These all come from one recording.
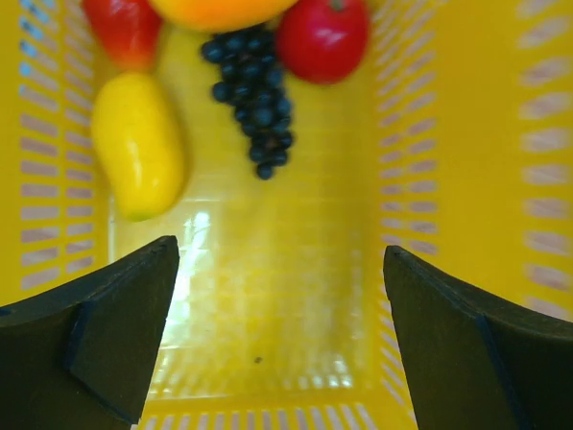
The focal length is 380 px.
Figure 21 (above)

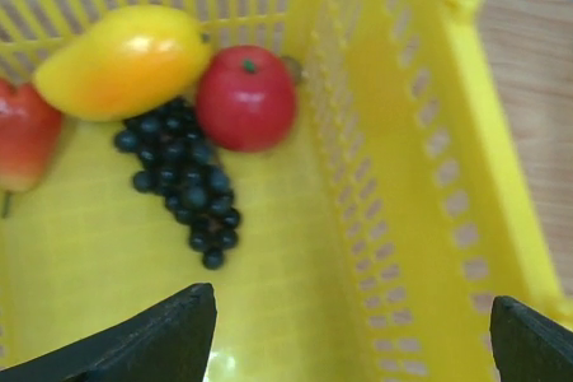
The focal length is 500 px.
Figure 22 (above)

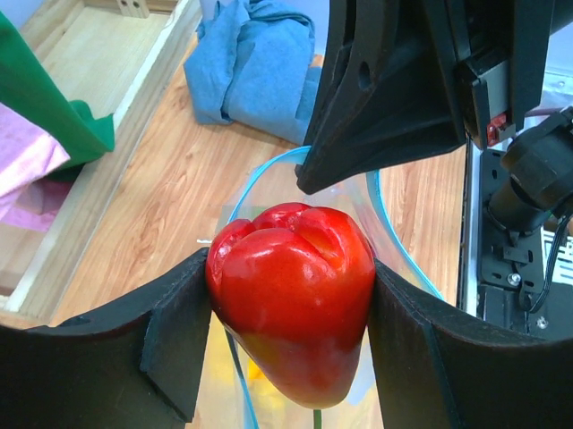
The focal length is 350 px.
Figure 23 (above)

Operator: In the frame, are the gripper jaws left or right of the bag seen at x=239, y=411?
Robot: right
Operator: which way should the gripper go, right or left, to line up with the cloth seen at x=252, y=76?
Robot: left
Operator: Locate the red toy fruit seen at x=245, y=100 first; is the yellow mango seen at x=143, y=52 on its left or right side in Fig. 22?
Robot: left
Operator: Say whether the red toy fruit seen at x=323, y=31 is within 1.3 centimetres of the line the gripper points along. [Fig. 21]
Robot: no
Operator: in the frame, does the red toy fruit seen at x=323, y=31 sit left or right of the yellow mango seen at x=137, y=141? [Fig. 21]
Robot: right
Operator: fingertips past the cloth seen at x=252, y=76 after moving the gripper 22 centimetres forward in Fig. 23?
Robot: no
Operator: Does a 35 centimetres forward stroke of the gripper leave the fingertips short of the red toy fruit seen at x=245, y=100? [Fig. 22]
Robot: no
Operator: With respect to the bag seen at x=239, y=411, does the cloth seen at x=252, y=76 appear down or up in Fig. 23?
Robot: up
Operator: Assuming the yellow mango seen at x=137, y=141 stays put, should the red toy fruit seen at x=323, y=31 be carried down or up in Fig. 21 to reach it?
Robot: down
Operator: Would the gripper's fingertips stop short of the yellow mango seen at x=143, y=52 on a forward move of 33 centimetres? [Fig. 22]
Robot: no
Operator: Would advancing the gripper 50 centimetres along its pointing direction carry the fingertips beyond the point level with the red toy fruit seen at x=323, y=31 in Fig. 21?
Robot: yes
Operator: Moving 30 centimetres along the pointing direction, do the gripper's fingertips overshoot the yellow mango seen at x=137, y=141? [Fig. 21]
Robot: yes
